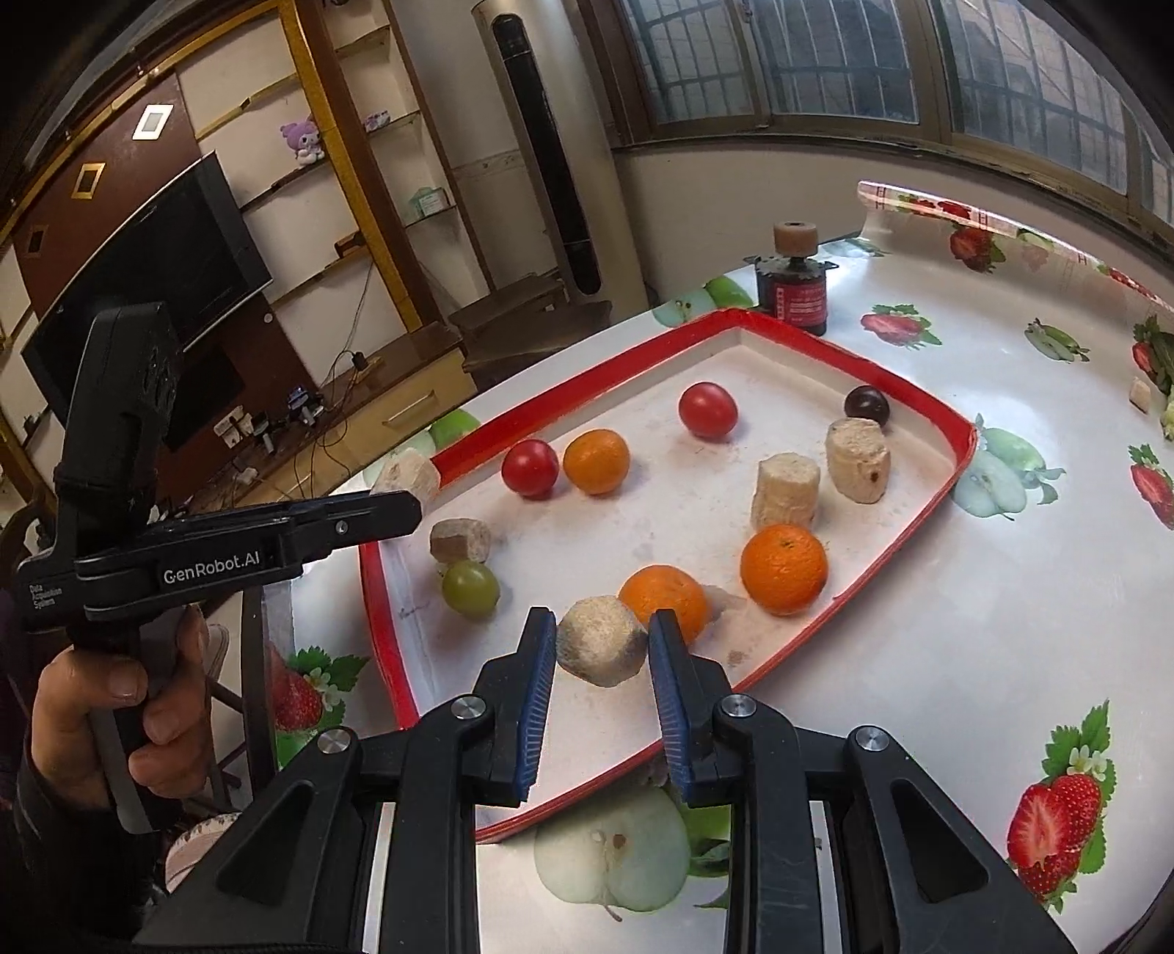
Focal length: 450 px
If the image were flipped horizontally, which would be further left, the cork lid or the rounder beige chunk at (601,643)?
The cork lid.
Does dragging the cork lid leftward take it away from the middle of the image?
No.
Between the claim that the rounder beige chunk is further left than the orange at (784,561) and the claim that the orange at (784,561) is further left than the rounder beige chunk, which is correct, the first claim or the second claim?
The first claim.
